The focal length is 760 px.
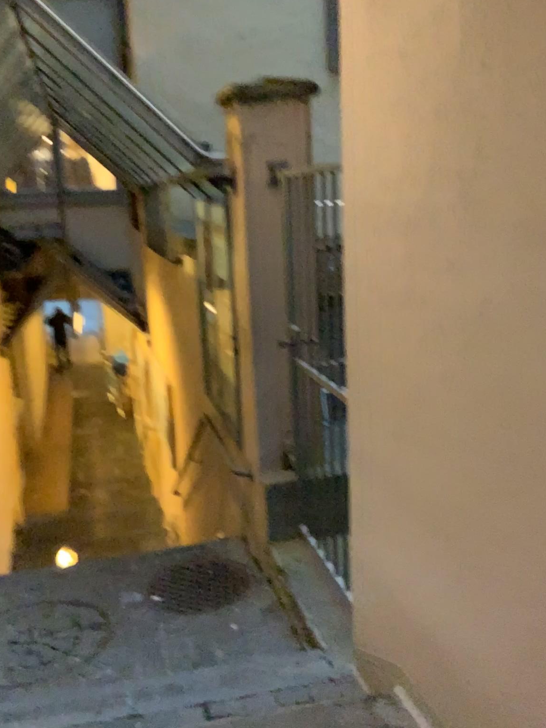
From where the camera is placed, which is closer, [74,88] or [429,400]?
[429,400]

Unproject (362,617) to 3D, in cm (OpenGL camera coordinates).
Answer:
(27, -77, -232)

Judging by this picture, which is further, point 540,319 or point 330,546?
point 330,546

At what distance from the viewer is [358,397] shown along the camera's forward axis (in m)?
2.22

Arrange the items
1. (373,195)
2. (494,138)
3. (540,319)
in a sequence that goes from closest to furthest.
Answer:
(540,319), (494,138), (373,195)

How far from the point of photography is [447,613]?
1745 millimetres

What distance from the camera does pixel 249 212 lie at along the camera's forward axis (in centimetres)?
358

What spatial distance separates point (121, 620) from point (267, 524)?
80 centimetres

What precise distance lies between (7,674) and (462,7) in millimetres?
2761

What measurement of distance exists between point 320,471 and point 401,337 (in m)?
1.56

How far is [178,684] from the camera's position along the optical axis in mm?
2603

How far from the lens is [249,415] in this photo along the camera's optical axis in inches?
145

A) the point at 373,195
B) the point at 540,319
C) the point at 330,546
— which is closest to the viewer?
the point at 540,319

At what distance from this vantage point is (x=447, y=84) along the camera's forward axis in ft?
4.94

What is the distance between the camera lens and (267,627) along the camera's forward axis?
3219 millimetres

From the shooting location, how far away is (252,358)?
11.9 feet

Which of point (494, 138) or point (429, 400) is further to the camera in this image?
point (429, 400)

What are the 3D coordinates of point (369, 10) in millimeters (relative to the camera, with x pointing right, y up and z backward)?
(237, 867, -1836)

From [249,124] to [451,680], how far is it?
2597 mm

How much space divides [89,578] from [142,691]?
4.51ft

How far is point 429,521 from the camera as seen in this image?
1803 millimetres

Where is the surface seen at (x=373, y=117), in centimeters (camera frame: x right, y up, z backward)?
(25, 61, -186)

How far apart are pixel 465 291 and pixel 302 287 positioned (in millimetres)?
1970
